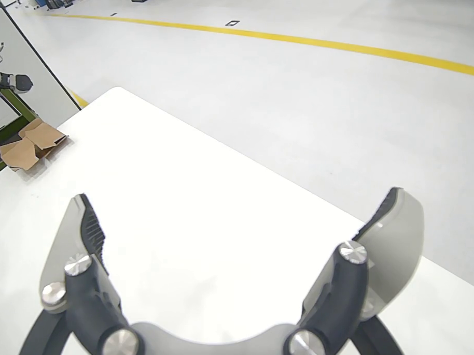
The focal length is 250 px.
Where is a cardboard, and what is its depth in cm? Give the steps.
Pixel: (41, 138)
Edge pixels: (6, 164), (53, 127)
Size in pixels = sqrt((53 - 6)^2 + (164 - 127)^2) = 60 px
Actual size: about 13.4 cm
Distance = focal length * actual size / size in pixels = 250 * 13.4 / 60 = 55.8 cm
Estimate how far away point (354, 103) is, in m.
1.31
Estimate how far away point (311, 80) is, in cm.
149.4
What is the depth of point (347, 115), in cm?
127.3
